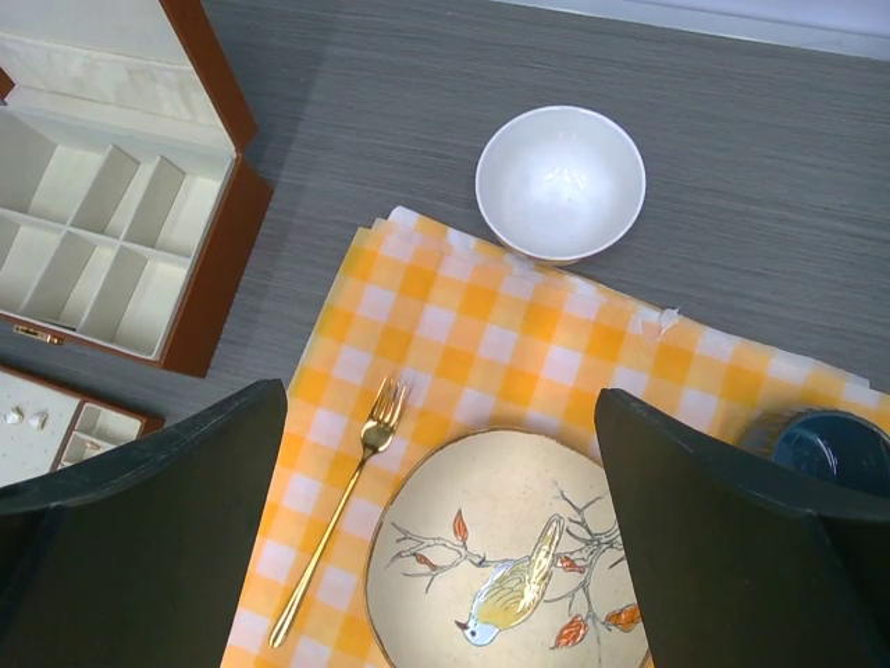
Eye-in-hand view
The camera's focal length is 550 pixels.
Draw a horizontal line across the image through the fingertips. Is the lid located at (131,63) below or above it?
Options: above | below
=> above
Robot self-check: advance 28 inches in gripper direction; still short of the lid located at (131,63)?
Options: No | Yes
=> No
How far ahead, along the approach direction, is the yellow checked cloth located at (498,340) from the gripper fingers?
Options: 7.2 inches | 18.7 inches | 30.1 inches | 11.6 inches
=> 7.2 inches
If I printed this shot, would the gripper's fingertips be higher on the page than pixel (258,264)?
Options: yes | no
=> no
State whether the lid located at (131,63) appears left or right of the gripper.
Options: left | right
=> left
